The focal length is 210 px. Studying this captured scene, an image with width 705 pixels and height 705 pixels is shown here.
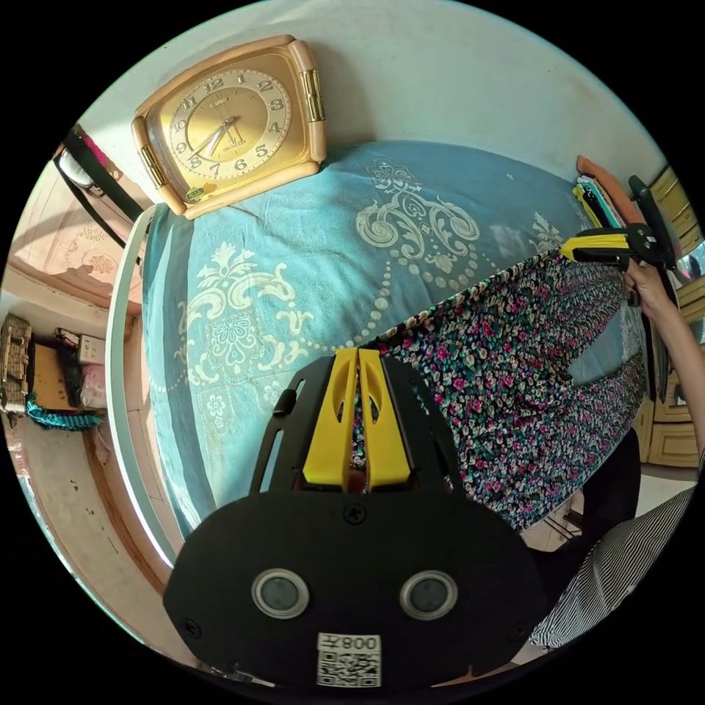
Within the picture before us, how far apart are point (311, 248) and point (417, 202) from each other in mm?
236

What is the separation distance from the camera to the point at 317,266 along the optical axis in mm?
316

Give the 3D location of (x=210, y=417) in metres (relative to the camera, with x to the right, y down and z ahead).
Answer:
(-0.247, 0.098, 0.287)

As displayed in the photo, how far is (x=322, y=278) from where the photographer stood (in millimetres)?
316

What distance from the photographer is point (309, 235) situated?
32.4 cm

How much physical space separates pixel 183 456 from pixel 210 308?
281mm

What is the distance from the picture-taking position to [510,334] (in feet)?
0.967

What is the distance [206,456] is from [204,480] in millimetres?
53

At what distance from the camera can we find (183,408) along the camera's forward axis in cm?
28.7

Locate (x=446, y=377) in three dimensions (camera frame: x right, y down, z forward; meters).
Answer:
(0.130, 0.027, 0.285)

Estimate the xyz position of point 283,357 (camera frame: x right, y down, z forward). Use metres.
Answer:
(-0.112, -0.003, 0.300)

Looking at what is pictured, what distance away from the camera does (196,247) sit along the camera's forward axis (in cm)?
32.4

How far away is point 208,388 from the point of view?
0.293 meters

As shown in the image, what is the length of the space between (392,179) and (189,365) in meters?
0.542

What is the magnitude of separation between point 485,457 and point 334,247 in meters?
0.430

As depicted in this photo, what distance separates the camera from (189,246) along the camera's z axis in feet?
1.065

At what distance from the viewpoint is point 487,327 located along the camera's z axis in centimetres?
29.2

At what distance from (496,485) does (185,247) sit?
78.2 cm
